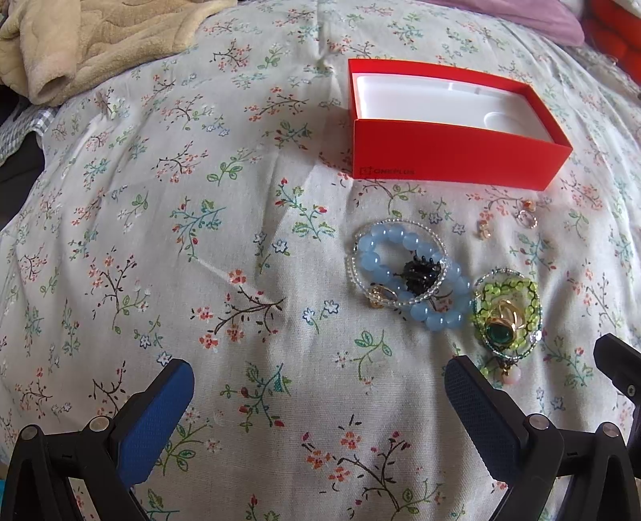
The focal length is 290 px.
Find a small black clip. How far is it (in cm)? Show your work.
Location: (418, 273)
Edge pixels: (405, 263), (434, 284)
Size in pixels = sqrt((434 - 405)^2 + (284 - 263)^2) = 36 px
Real size: about 2.2 cm
Distance from the camera = focal length * real size / size in pixels = 290 * 2.2 / 36 = 17.7 cm
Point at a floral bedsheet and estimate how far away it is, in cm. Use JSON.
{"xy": [160, 241], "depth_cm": 19.6}
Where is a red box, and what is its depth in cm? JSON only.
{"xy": [453, 160], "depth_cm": 18.8}
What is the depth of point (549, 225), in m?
0.183
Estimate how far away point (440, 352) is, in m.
0.156
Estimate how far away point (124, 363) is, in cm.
15.6
